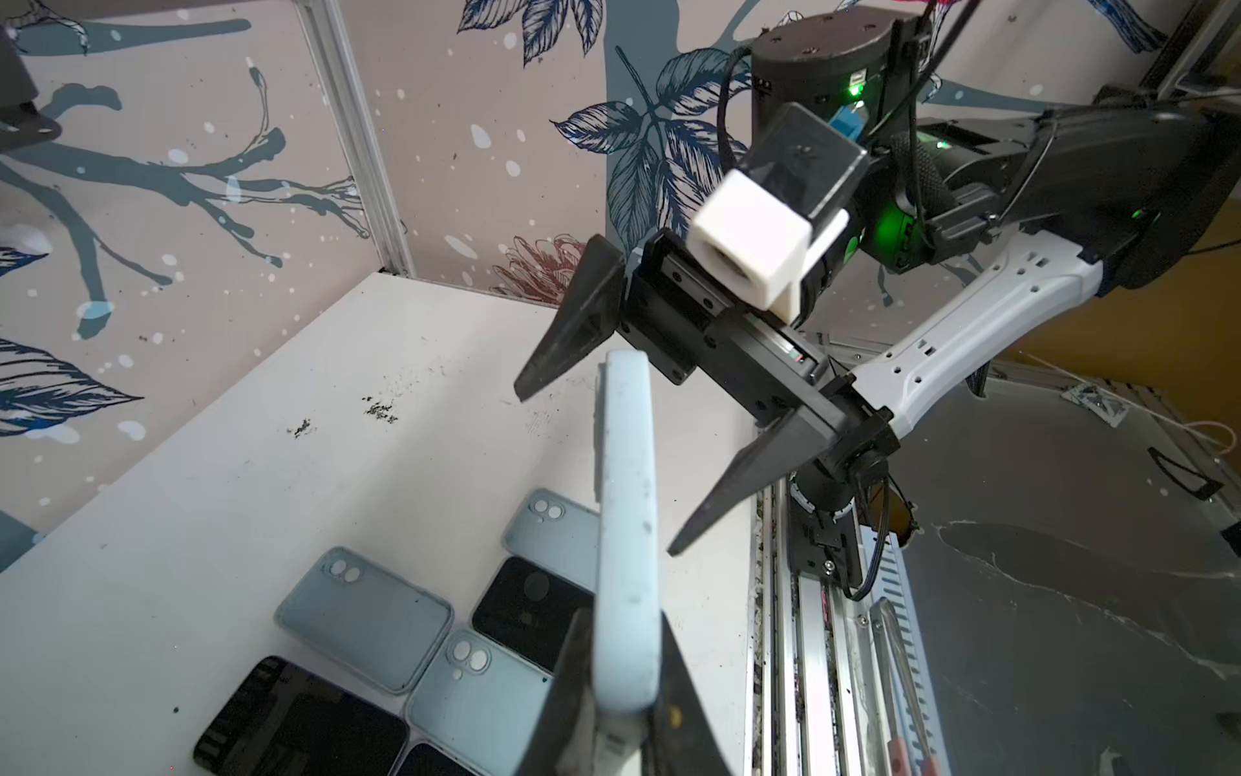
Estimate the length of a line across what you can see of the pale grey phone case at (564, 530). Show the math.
Actual size ≈ 7.3 cm
Endpoints: (546, 569), (578, 504)
Size in pixels = sqrt((578 - 546)^2 + (569 - 504)^2) = 72 px
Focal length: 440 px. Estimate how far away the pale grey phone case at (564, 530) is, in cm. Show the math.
Distance = focal length * actual size / size in pixels = 440 * 7.3 / 72 = 44.6 cm
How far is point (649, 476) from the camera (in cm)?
7.6
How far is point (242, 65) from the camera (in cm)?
55.3
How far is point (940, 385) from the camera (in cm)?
38.2
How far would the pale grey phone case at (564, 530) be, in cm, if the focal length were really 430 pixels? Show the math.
Distance = focal length * actual size / size in pixels = 430 * 7.3 / 72 = 43.6 cm
